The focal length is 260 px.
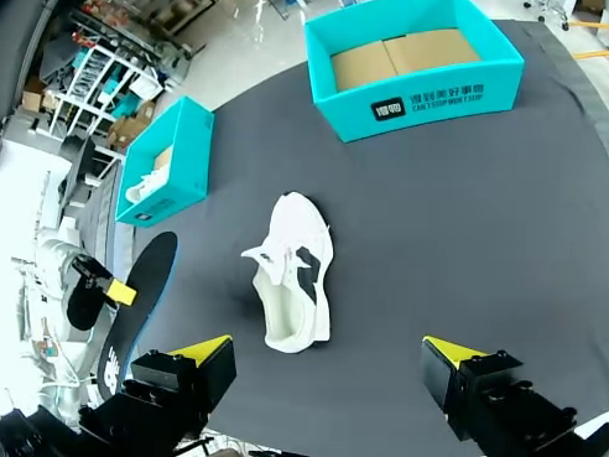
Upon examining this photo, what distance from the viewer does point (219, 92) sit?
2.19 metres

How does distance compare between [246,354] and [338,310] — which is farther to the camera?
[246,354]

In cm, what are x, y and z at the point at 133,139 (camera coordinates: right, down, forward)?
(-257.6, -135.7, 310.7)

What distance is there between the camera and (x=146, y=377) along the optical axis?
0.209ft

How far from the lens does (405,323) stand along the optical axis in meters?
0.39

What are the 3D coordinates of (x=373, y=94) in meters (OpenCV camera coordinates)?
(0.106, -0.219, 0.373)

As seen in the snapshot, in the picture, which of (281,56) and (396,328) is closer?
(396,328)

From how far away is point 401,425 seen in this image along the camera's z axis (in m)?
0.34

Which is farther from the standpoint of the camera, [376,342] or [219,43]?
[219,43]

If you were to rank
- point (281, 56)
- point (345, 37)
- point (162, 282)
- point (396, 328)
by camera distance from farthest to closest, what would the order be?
point (281, 56), point (345, 37), point (396, 328), point (162, 282)

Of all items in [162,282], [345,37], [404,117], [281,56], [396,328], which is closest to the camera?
[162,282]

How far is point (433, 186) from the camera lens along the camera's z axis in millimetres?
412

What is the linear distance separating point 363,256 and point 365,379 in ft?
0.74

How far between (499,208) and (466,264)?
0.379 feet

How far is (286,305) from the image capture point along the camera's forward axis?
1.368ft

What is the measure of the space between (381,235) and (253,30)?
301.8 centimetres

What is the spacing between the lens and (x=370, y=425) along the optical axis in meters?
0.37

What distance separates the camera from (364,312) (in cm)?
42.8

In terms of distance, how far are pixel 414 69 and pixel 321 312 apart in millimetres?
549

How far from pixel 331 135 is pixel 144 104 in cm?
364.8

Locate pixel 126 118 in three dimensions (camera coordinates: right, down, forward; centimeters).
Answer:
(-262.6, -164.0, 290.7)

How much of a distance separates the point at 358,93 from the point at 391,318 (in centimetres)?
37.7

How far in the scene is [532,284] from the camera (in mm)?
296
